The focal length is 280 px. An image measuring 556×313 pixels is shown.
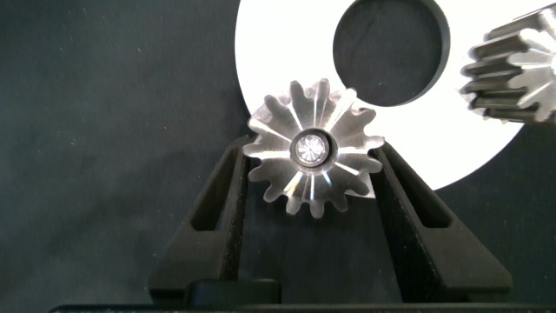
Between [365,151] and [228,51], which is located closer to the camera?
[365,151]

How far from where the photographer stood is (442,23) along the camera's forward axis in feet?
0.405

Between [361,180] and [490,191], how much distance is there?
0.084m

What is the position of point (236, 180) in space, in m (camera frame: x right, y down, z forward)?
(-0.015, 0.008, 0.094)

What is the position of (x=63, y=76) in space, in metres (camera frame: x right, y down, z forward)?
(-0.113, -0.042, 0.145)

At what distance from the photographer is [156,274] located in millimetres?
66

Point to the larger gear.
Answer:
(314, 149)

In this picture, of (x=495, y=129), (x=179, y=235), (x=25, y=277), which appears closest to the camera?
(x=179, y=235)

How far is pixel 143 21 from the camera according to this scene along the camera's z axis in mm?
137

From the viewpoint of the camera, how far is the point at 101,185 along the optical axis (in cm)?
15.5

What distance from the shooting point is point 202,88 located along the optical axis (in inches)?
5.51

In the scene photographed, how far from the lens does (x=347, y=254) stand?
150 mm

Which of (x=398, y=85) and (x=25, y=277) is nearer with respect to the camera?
(x=398, y=85)

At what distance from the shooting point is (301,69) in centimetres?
12.7

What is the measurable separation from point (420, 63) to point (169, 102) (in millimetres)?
122

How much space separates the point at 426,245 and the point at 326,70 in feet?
0.280

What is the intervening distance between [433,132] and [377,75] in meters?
0.037

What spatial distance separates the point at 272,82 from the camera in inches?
5.07
